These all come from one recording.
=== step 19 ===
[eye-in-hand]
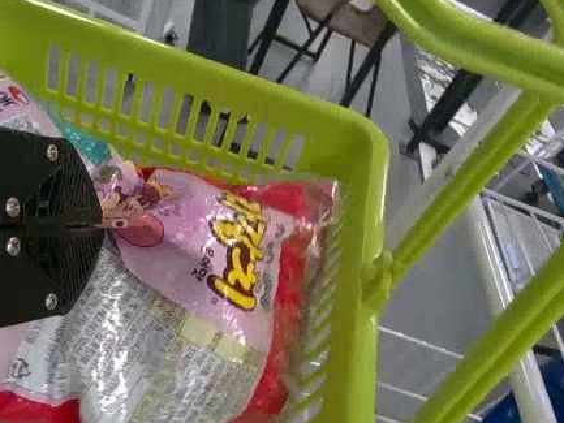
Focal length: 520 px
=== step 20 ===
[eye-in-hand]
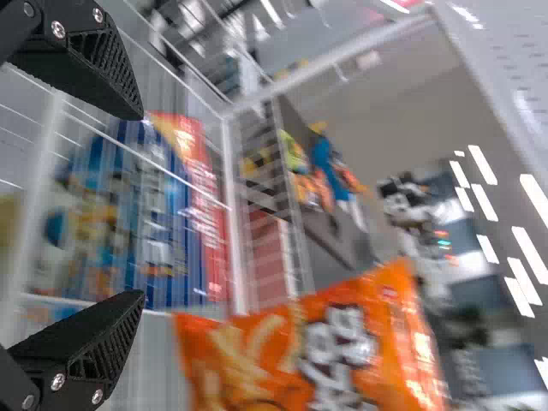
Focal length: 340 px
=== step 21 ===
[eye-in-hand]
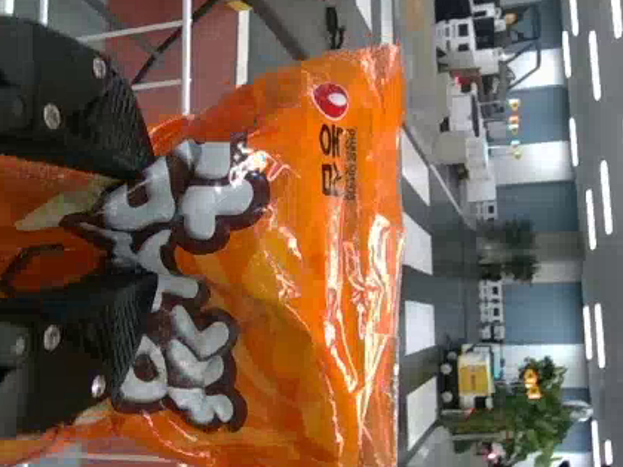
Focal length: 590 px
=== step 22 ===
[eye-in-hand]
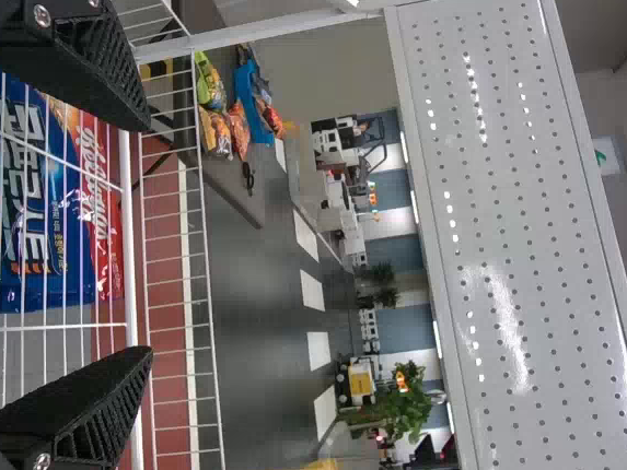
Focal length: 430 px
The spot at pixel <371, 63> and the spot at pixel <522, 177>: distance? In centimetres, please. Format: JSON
{"result_cm": 183.7}
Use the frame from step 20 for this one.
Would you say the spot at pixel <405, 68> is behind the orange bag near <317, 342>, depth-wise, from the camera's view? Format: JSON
{"result": true}
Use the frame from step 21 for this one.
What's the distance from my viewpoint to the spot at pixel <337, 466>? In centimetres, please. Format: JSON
{"result_cm": 16.0}
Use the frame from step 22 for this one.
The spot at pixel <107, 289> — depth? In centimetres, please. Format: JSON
{"result_cm": 49.5}
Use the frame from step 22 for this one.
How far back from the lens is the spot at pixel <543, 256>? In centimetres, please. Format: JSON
{"result_cm": 43.2}
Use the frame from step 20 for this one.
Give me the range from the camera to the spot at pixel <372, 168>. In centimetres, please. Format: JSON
{"result_cm": 231.4}
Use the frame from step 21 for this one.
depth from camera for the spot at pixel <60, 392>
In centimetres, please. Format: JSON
{"result_cm": 13.6}
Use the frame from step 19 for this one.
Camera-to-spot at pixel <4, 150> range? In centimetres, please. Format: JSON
{"result_cm": 11.9}
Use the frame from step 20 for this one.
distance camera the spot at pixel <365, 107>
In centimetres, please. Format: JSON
{"result_cm": 189.4}
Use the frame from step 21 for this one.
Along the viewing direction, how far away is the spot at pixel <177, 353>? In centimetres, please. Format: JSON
{"result_cm": 16.3}
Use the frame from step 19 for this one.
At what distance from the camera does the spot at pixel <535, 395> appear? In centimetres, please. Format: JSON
{"result_cm": 19.6}
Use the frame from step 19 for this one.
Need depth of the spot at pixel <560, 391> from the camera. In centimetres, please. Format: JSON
{"result_cm": 32.6}
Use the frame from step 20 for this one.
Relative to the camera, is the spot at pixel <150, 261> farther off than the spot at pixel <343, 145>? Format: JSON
{"result": false}
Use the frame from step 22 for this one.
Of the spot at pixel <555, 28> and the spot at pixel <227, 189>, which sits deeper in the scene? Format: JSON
{"result": "spot at pixel <227, 189>"}
